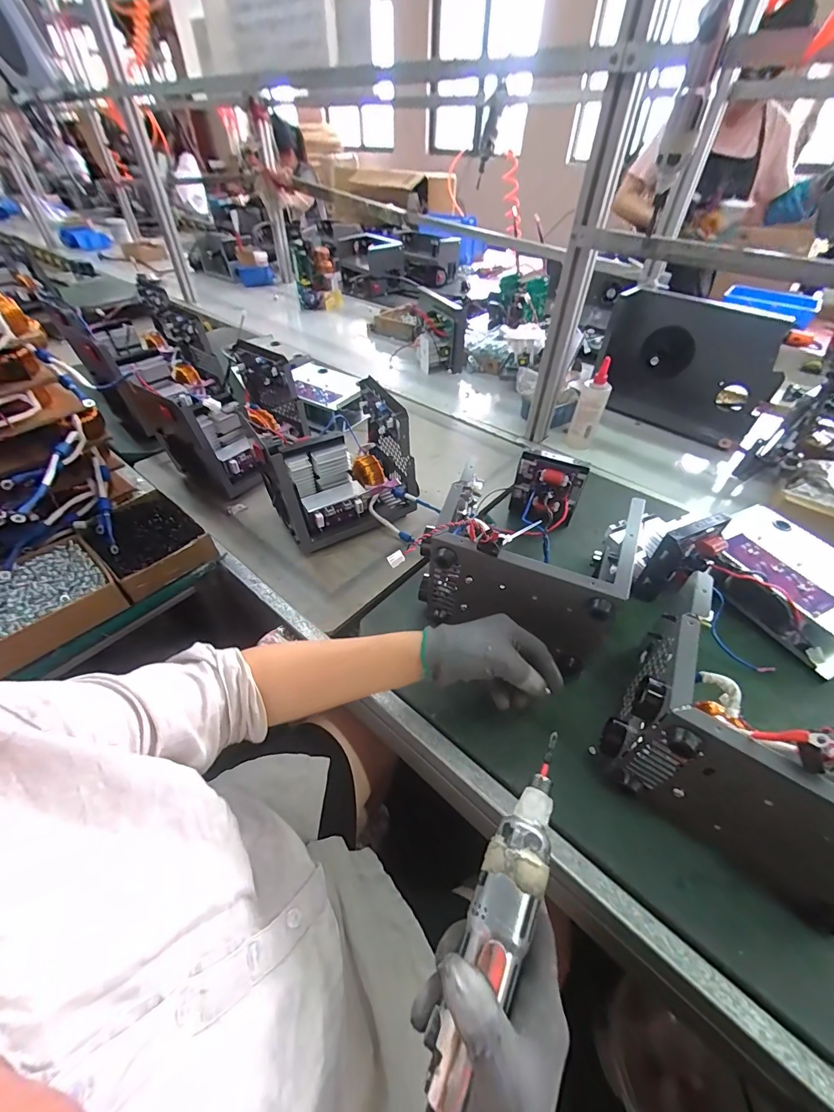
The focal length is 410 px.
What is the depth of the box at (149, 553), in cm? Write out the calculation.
Edge pixels: (115, 584), (200, 526)
Physical size ≈ 15.8 cm
Size in pixels = √((200 − 115)² + (584 − 526)²) = 103 px
Depth = focal length × physical size ÷ size in pixels = 410 × 15.8 ÷ 103 = 62.9 cm
